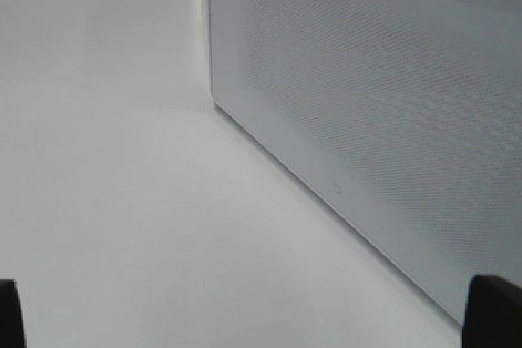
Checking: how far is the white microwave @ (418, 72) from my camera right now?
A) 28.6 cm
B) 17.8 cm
A)
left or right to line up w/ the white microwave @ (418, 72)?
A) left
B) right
B)
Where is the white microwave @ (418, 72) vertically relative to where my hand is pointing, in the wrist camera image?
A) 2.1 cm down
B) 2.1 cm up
B)
